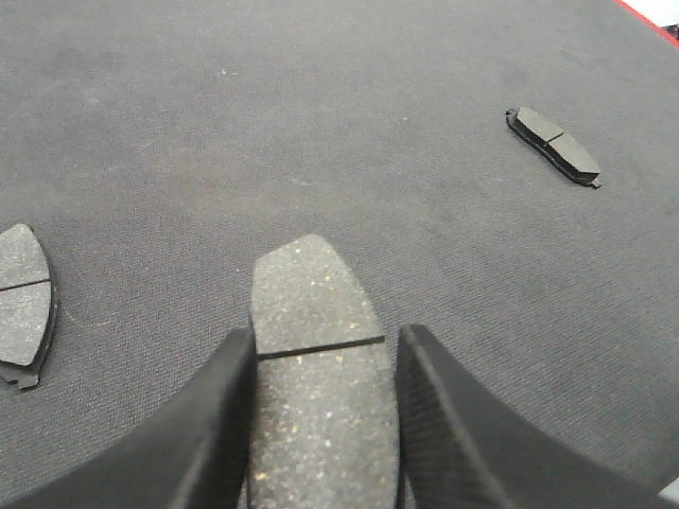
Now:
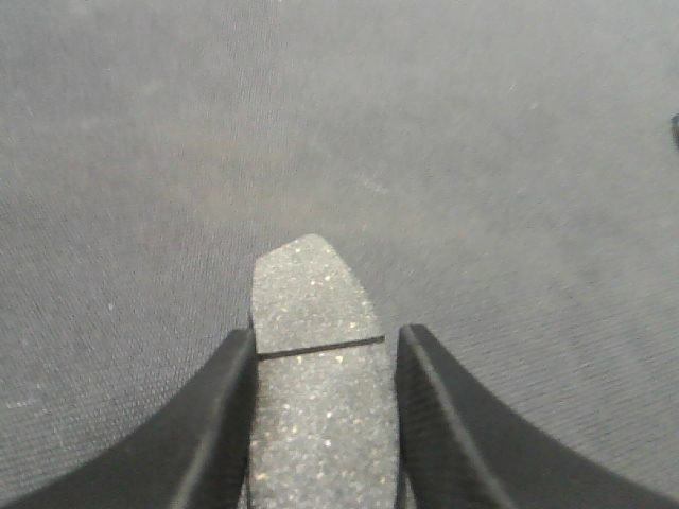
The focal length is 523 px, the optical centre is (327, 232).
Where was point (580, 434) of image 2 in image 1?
[444, 306]
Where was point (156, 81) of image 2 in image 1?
[150, 137]
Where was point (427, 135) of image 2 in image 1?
[333, 147]
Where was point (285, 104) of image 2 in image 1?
[236, 140]
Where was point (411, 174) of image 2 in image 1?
[324, 172]
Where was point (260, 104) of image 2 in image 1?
[219, 142]
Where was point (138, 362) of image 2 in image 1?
[168, 295]
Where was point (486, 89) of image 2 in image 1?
[371, 112]
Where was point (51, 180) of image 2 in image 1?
[97, 204]
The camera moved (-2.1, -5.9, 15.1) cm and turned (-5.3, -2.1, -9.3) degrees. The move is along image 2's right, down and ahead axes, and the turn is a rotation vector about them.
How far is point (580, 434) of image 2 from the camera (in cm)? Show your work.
In image 1: (444, 306)
Lens distortion: small
With the camera's turn undone = (444, 306) rotated by (5.3, 2.1, 9.3) degrees = (453, 277)
Shift in y = 277 − 434 = -157 px
Pixels from centre = 277 − 232 = 45 px
Depth = (focal length × move down − pixels from centre × move ahead) ÷ shift = (523 × (-5.9) − 45 × 15.1) ÷ (-157) = (-3085.7 − 679.5) ÷ (-157) = -3765.2 ÷ (-157) = 24.0 cm
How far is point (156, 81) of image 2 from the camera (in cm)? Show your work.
In image 1: (150, 137)
Lens distortion: small
With the camera's turn undone = (150, 137) rotated by (5.3, 2.1, 9.3) degrees = (189, 61)
Shift in x = 189 − 156 = 33 px
Pixels from centre = 189 − 327 = -138 px
Depth = (focal length × move right − pixels from centre × move ahead) ÷ shift = (523 × (-2.1) − (-138) × 15.1) ÷ 33 = (-1098.3 − (-2083.8)) ÷ 33 = 985.5 ÷ 33 = 29.9 cm
